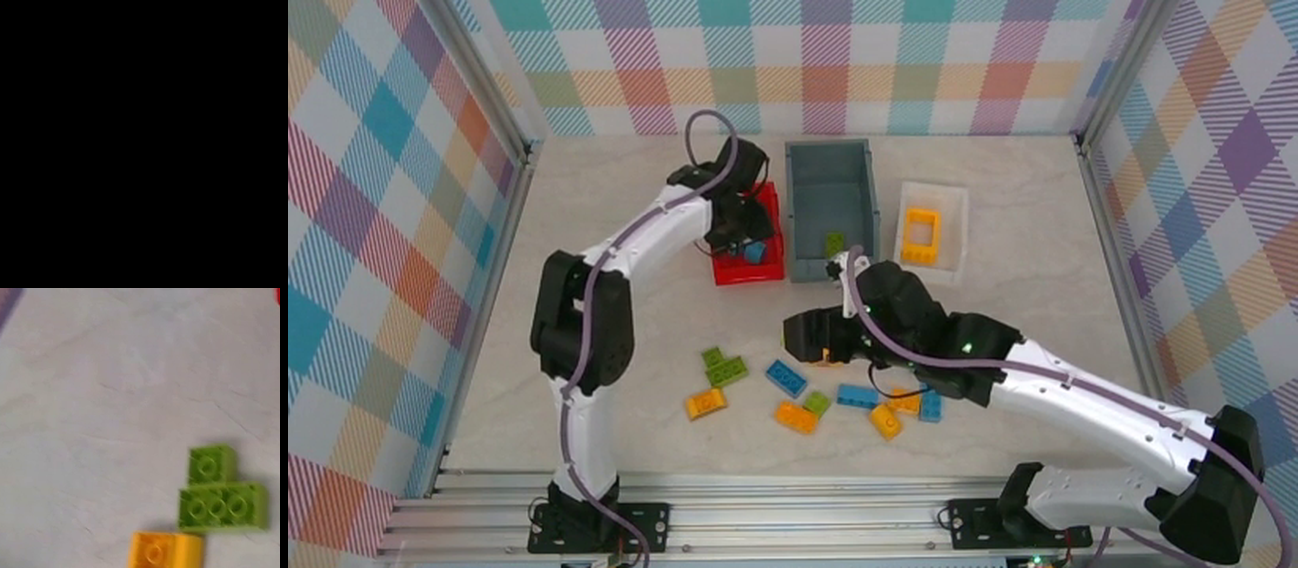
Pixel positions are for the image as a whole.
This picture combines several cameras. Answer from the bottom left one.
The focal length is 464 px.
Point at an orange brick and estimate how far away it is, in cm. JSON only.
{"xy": [167, 554], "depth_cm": 34.1}
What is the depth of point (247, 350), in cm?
38.7
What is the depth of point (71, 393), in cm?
49.2
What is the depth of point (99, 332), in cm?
50.1
